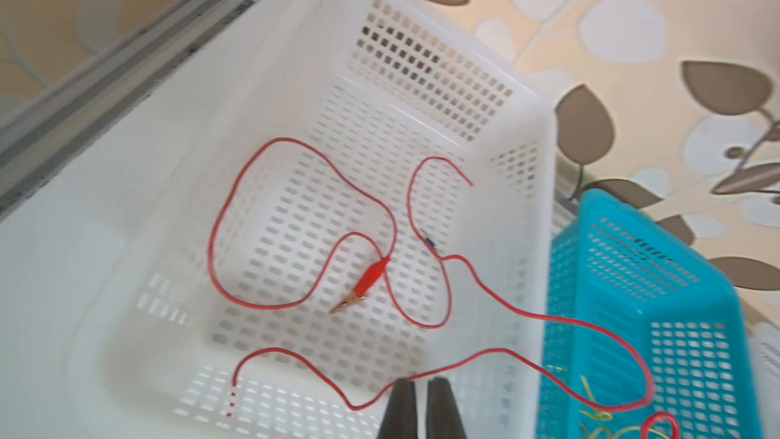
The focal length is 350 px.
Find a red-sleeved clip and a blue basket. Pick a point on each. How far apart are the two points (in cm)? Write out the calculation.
Red-sleeved clip: at (376, 270), depth ≈ 32.2 cm
Blue basket: at (630, 281), depth ≈ 44.5 cm
Offset across the image ≈ 30.9 cm
Depth offset = 44.5 - 32.2 = 12.3 cm
Total distance = √(offset across the image² + depth offset²) = √(30.9² + 12.3²) = 33.3 cm
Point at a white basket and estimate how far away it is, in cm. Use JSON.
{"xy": [368, 80], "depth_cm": 38.4}
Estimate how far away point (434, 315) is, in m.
0.34
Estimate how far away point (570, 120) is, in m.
0.43
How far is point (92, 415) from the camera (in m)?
0.15
